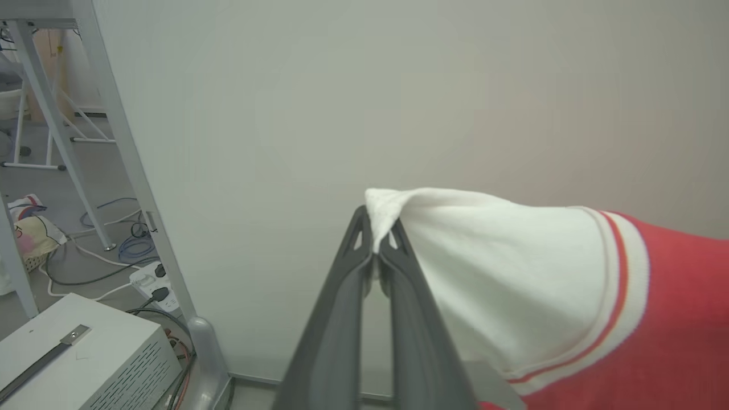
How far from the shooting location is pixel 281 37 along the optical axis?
0.775 feet

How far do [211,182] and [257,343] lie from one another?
0.31 meters

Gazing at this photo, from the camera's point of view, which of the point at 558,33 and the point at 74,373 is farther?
the point at 74,373

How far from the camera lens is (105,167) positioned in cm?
151.0

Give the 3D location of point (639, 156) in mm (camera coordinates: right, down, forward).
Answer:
(261, -37, 252)

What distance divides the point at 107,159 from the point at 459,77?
2123 mm

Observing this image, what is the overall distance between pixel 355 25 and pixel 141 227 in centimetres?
123.1

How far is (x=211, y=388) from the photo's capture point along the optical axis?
52.3 centimetres

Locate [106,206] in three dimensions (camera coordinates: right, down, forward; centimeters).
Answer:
(-111.6, 4.7, 116.4)

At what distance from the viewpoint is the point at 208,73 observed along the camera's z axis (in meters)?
0.26

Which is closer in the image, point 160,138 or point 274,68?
point 274,68

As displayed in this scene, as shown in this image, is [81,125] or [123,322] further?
[81,125]

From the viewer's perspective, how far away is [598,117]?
0.784 feet

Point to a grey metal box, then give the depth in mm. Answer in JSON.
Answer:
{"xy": [79, 353], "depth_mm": 463}

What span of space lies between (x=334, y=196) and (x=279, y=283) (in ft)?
0.56

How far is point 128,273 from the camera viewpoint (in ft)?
2.81

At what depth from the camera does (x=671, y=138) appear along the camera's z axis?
0.24 meters

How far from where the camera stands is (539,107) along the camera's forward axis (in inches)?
9.50

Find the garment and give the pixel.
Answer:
[513,267]
